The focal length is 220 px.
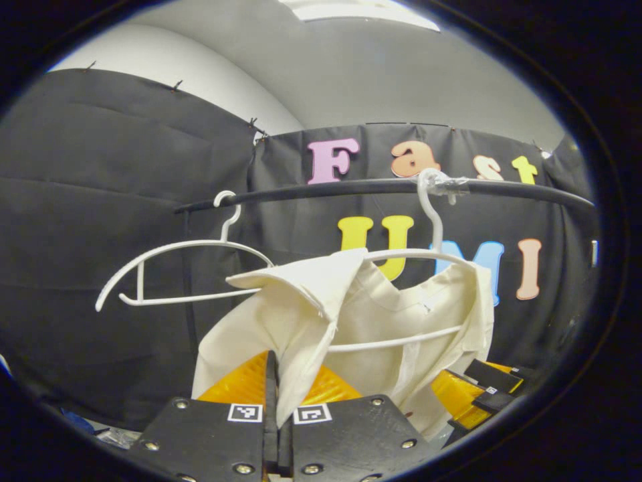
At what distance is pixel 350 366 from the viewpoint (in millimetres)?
159

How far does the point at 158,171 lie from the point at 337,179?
2.857 feet

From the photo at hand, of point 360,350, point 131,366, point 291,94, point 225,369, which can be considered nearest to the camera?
point 225,369

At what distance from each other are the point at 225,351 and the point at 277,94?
3.064 m

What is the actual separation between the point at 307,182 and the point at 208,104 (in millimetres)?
899

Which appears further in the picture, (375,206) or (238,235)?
(238,235)

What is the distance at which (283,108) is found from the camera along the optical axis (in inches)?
89.68

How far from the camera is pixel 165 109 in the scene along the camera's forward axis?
27.36 inches

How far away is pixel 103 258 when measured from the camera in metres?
0.472

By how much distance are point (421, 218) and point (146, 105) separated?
1459mm

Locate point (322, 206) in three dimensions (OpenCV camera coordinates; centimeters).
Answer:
(1.1, -18.6, 100.8)

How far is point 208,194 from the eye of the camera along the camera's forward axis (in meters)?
0.949

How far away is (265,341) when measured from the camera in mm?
137

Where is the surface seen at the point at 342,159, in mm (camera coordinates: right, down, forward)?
(132, -487, 1062)

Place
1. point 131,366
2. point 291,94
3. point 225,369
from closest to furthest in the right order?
1. point 225,369
2. point 131,366
3. point 291,94

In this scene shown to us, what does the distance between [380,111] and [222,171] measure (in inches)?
88.63

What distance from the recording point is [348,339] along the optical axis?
0.576 ft

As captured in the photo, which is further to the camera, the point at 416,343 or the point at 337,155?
the point at 337,155

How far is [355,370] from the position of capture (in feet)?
0.521

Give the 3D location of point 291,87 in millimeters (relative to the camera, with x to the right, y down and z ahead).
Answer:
(-227, -2167, 1985)

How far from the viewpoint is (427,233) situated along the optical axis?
79.4cm

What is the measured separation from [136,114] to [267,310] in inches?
46.88

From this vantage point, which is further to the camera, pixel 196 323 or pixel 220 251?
pixel 220 251
